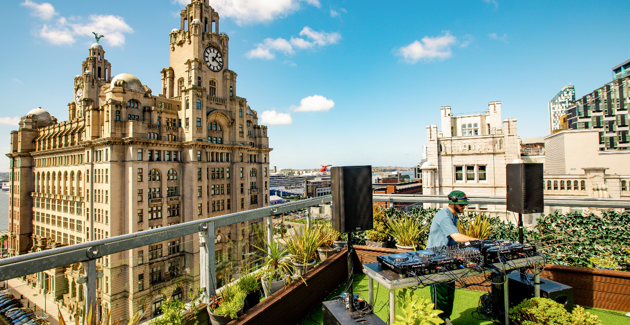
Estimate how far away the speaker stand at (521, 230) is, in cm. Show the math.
Edges: (520, 213), (521, 243)
Actual span ≈ 37.3 cm
Span in pixels = √((521 − 520)² + (243 − 213)²) = 30 px
Focal length ≈ 280 px
Distance = focal length × actual span / span in pixels = 280 × 37.3 / 30 = 348.1 cm
